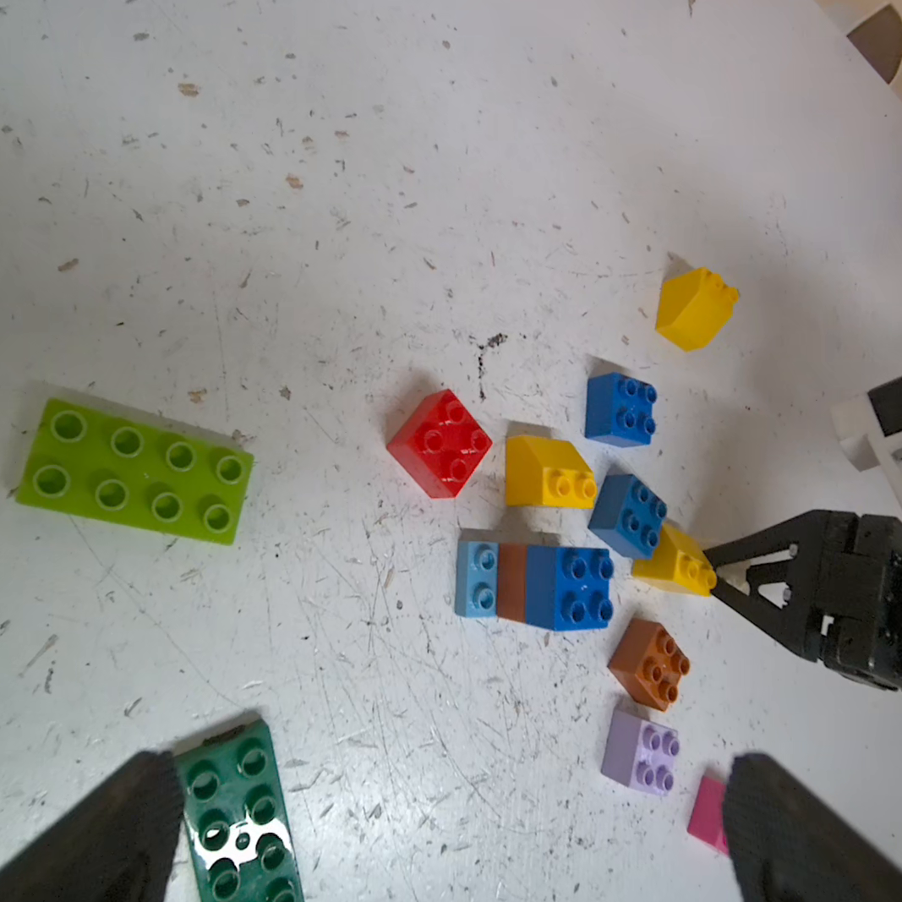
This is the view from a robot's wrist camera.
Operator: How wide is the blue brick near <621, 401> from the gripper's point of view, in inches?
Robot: Approximately 1.4 in.
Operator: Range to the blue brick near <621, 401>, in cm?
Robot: Approximately 29.7 cm.
